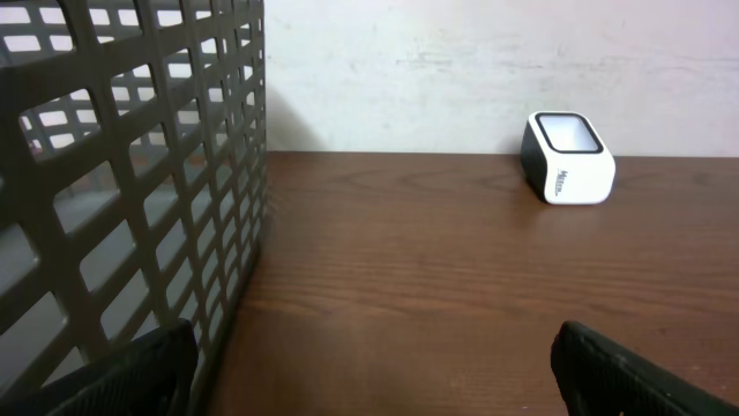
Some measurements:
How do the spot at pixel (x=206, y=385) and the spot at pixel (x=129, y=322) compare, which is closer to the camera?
the spot at pixel (x=129, y=322)

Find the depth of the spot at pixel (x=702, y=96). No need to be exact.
573 mm

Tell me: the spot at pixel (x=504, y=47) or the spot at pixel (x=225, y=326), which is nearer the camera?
the spot at pixel (x=225, y=326)

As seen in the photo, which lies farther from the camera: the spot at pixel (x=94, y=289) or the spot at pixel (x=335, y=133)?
the spot at pixel (x=335, y=133)

